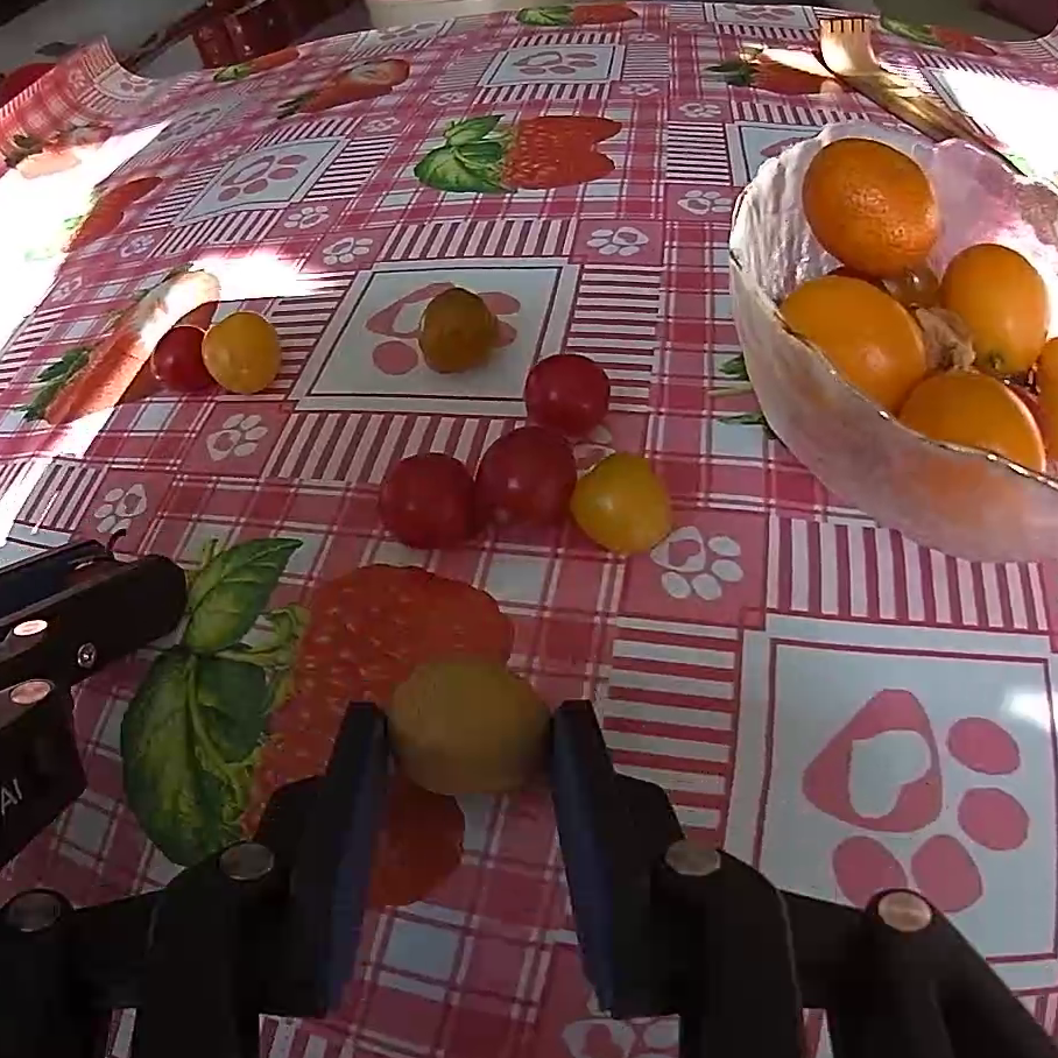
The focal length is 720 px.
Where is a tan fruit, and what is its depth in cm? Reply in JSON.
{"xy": [466, 719], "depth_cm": 11.1}
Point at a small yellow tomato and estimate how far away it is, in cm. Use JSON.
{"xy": [621, 503], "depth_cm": 13.7}
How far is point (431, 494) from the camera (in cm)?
14.7
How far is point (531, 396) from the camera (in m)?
0.162
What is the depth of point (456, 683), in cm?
11.5
